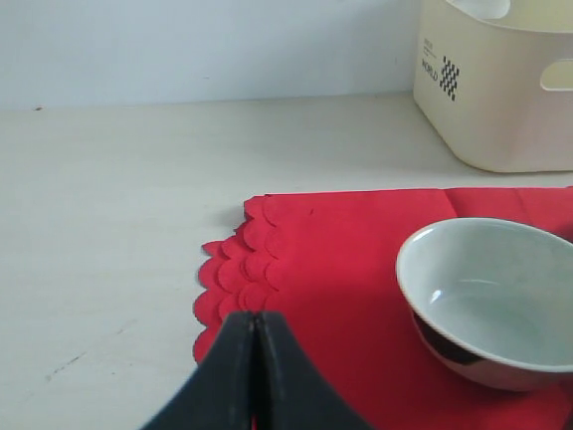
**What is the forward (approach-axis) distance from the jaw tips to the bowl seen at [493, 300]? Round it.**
Looks like 19 cm.

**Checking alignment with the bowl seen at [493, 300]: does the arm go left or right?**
Looks like right.

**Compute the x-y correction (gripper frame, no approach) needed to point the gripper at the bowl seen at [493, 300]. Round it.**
You'd move 16 cm to the right and 9 cm down.

